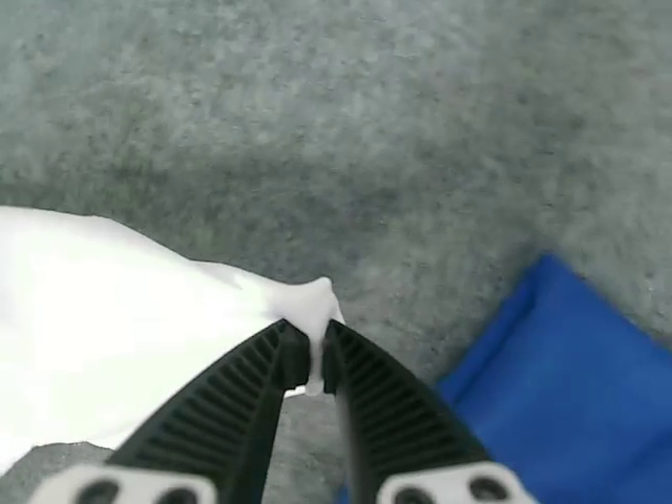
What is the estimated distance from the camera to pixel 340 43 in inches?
8.30

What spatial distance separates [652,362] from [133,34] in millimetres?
270

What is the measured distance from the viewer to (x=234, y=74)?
0.687 feet

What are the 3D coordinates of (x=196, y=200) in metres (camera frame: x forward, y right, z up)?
(0.215, -0.060, 0.022)

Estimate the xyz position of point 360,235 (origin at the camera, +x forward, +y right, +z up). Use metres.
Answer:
(0.221, 0.014, 0.006)

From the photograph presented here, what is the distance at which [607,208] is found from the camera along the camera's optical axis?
227 millimetres

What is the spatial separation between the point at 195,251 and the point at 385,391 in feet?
0.46

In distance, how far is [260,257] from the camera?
0.22 meters

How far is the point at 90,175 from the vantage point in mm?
211

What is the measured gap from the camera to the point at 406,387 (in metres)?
0.10

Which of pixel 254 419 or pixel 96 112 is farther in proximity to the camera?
pixel 96 112

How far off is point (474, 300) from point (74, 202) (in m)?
0.19

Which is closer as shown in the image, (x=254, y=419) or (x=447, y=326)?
(x=254, y=419)

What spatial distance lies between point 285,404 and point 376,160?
123mm

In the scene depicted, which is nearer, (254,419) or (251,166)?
(254,419)

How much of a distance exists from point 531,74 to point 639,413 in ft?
0.53

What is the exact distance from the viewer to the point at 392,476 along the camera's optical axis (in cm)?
7.8

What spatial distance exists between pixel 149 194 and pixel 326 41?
10.3 cm

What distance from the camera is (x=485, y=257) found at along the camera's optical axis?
0.23m

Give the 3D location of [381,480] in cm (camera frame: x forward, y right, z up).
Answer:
(7.8, 0.8, -3.8)

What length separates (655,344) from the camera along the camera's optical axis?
0.21 m
